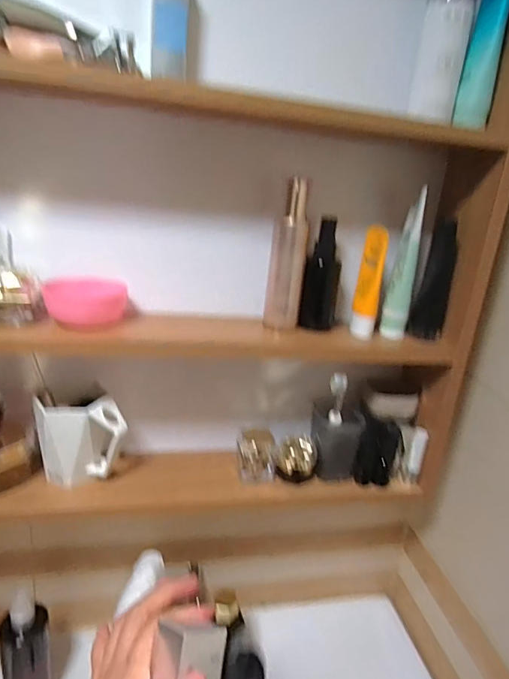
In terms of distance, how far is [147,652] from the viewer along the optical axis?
300 millimetres

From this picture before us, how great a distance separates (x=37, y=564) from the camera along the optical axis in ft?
2.12

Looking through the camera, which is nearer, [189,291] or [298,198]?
[298,198]

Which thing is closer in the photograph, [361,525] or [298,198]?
[298,198]

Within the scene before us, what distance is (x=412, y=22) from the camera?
1.498ft

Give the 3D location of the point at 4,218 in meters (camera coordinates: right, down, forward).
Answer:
(-0.267, -0.130, 0.472)

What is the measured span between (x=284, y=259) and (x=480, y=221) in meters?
0.22

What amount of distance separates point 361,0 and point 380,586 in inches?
35.56

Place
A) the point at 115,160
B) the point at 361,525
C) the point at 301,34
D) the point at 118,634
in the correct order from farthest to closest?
the point at 361,525 → the point at 301,34 → the point at 115,160 → the point at 118,634

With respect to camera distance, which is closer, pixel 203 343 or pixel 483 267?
pixel 483 267

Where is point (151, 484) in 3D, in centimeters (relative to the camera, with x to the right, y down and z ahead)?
(-12.8, 17.9, 56.2)

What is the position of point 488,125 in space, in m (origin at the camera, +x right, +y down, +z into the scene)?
(0.256, -0.235, 0.475)

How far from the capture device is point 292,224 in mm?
491

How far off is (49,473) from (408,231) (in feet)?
1.67

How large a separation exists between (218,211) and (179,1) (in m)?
0.20

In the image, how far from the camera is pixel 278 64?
54.1 cm

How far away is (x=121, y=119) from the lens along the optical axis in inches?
17.61

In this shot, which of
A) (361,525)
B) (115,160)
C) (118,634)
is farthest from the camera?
(361,525)

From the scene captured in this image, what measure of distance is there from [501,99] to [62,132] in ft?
1.50

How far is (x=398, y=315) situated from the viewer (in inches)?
21.51

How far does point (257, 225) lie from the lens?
1.712ft

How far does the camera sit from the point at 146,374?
57.3 centimetres

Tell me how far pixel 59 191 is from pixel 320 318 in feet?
1.06
